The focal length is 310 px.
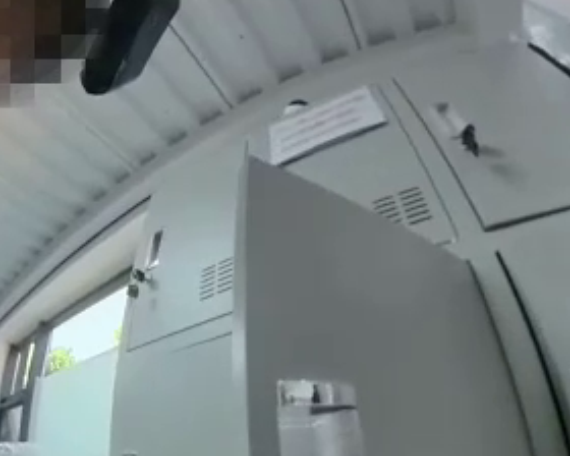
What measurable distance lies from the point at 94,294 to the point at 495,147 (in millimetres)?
2759

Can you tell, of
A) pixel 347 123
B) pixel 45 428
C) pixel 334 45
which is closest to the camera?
pixel 347 123

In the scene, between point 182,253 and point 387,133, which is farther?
point 182,253

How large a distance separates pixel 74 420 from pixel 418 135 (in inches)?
99.52

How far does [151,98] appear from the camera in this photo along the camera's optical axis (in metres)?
1.713

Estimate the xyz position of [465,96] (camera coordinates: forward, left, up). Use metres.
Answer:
(0.479, -0.289, 0.237)

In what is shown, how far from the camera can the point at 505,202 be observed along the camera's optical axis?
12.79 inches

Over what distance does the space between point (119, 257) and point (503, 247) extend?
7.568 feet

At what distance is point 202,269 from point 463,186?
40.9cm

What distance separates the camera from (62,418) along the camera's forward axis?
176.1 cm

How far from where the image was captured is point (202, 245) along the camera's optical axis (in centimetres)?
55.0

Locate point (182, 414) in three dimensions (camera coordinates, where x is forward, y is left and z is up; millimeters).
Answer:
(356, 147, -242)

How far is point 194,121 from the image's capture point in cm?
184.1

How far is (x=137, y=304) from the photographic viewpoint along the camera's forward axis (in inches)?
21.84

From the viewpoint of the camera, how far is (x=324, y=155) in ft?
1.757

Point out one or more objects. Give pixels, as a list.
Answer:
- door (367,298)

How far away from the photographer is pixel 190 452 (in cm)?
31.4

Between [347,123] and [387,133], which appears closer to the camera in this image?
[387,133]
